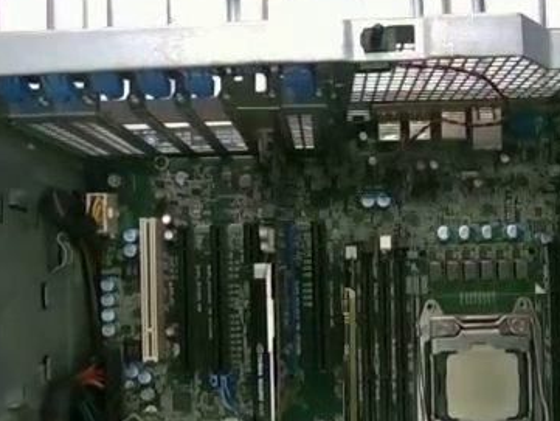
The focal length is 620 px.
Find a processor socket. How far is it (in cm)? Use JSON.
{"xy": [481, 398], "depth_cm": 36.7}
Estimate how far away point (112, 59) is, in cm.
22.8
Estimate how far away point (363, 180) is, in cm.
37.8
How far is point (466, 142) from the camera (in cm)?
35.5
